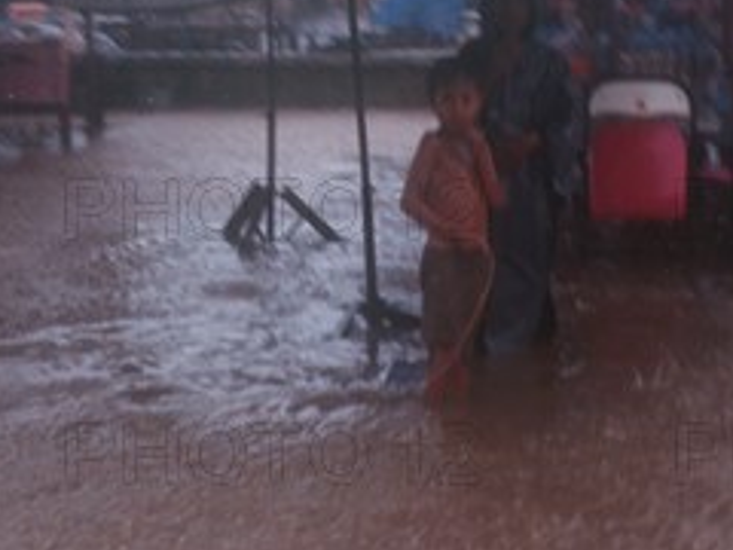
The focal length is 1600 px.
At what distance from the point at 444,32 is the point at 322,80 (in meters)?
2.39

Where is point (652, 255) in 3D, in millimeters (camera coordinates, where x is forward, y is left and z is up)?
(9753, -1737, 121)

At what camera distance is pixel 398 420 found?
6461mm

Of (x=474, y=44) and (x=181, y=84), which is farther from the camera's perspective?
(x=181, y=84)

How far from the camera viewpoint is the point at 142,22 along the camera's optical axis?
67.1ft

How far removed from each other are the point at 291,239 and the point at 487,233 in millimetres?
3795

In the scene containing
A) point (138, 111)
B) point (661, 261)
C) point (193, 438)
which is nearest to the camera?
point (193, 438)

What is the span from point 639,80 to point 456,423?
3.81 meters

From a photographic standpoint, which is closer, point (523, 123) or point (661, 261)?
point (523, 123)

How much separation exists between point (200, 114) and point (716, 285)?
10.3m

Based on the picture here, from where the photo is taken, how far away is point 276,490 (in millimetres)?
5674

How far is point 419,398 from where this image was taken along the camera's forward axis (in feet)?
22.1

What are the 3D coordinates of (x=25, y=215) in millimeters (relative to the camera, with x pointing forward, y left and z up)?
(11472, 2439, 427)

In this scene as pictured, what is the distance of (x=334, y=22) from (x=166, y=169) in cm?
1013

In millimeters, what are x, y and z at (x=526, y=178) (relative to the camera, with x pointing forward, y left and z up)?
(7092, -709, 426)

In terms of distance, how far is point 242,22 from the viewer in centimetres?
2056

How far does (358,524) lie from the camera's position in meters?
5.33

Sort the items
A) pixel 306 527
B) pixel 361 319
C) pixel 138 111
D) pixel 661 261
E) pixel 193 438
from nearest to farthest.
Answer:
pixel 306 527 < pixel 193 438 < pixel 361 319 < pixel 661 261 < pixel 138 111

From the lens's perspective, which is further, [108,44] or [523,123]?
[108,44]

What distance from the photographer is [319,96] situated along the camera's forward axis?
18.8 m

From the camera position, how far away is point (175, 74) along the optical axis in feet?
61.7

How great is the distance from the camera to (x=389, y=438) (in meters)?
6.23

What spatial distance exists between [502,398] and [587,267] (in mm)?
2852
